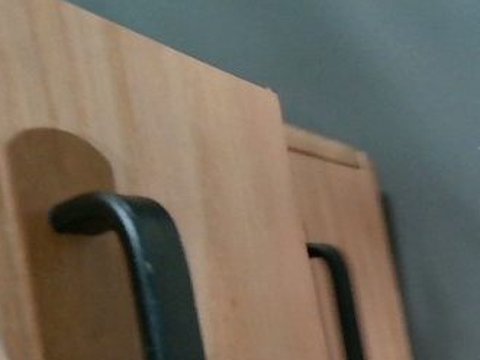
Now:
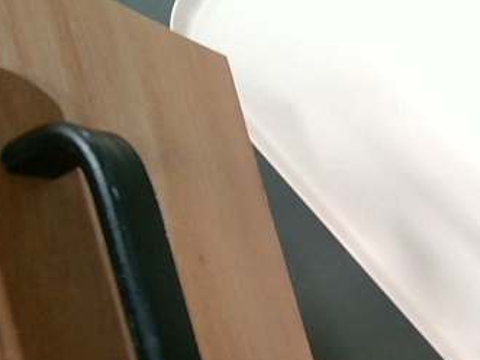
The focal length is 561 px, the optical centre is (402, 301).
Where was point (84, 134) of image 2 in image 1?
moved
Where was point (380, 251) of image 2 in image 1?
out of view
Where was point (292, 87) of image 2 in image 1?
out of view
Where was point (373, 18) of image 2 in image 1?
out of view
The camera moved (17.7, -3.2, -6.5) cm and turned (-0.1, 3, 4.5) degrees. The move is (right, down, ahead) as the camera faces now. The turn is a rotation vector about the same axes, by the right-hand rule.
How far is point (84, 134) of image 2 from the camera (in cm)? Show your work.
In image 1: it moved, so can't triangulate
Depth by eye ≈ 11.8 cm
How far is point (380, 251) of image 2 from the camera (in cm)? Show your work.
In image 1: out of view, so can't triangulate
Depth by eye ≈ 38.3 cm
